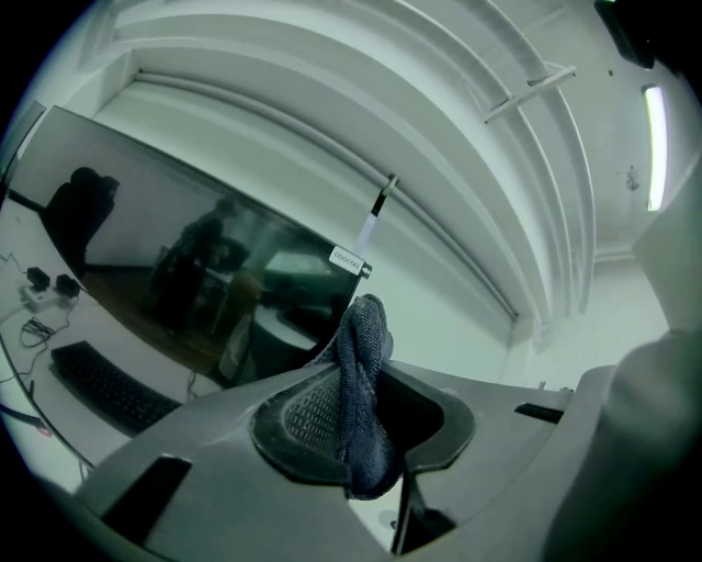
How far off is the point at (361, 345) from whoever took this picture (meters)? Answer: 0.097 meters.
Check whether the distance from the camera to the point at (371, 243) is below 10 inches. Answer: No.
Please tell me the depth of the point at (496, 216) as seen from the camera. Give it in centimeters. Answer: 75.7 centimeters.
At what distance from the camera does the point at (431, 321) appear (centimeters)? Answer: 73.2 centimeters.
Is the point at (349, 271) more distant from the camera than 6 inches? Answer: No.
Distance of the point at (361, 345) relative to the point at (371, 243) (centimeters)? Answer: 56.3 centimeters.
